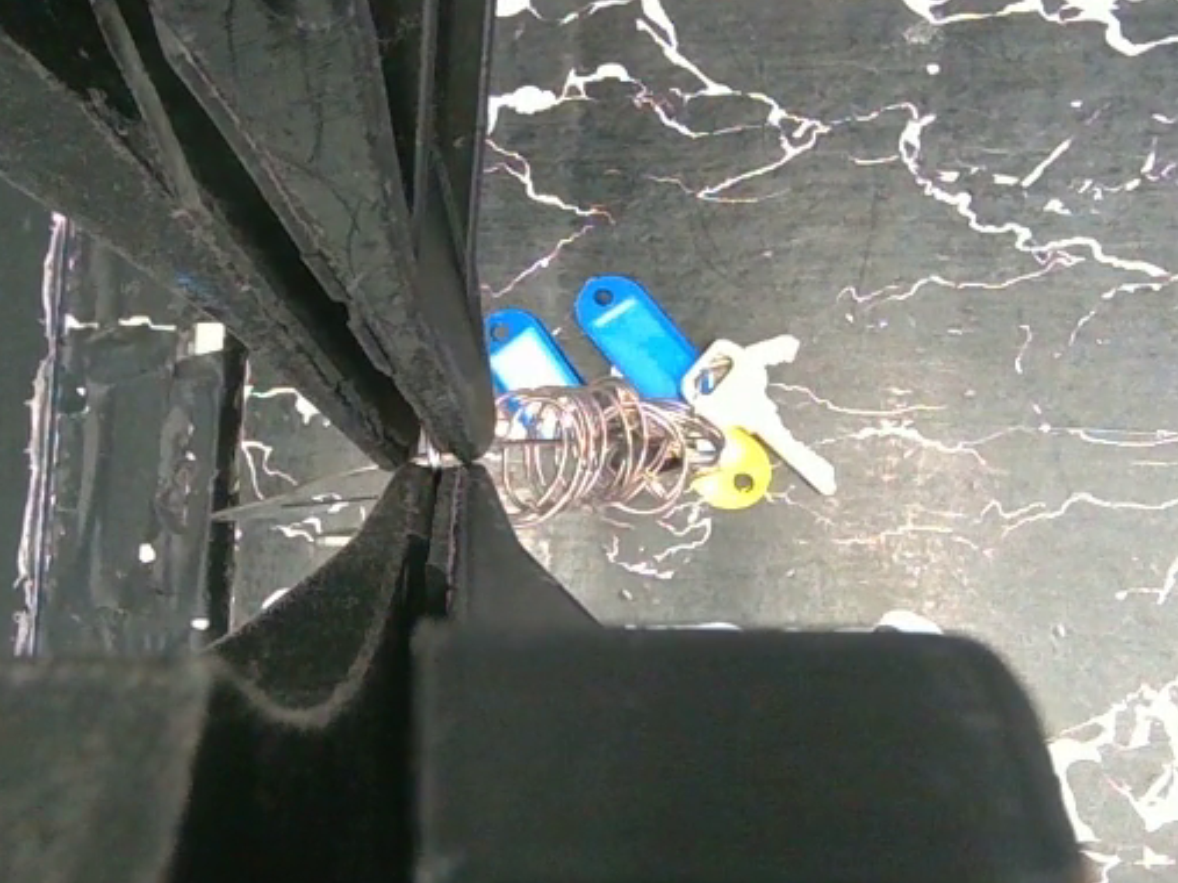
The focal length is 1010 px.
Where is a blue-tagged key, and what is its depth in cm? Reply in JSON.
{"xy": [630, 331], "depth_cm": 29.3}
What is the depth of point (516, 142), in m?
0.314
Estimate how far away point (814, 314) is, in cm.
28.9
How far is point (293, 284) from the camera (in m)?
0.120
